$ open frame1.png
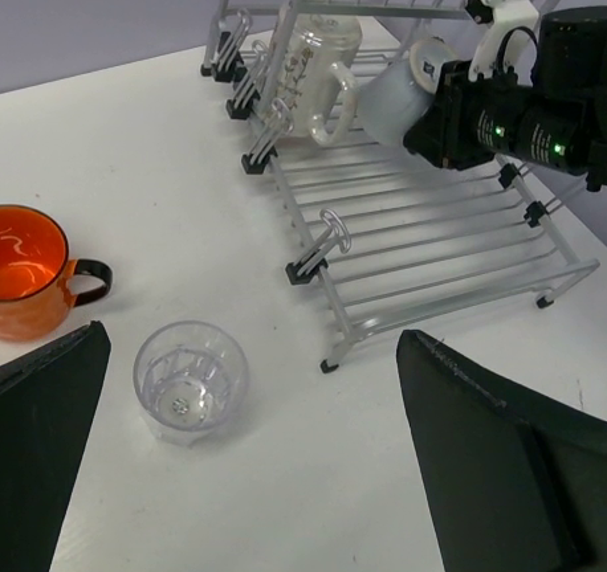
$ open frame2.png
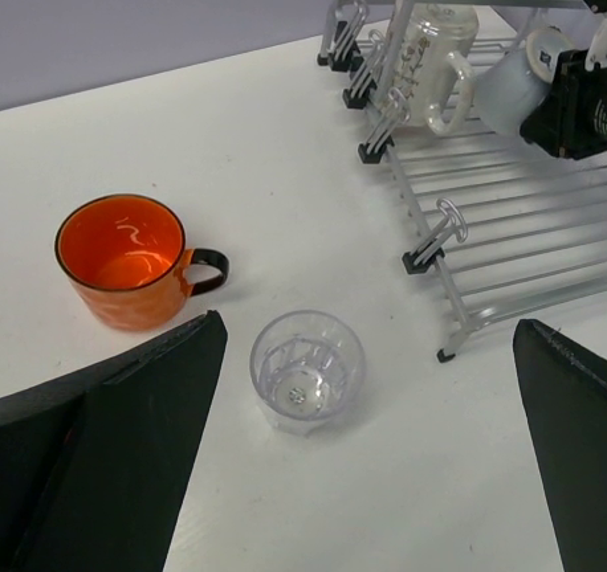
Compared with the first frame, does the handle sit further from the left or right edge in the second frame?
left

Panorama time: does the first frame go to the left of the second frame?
no

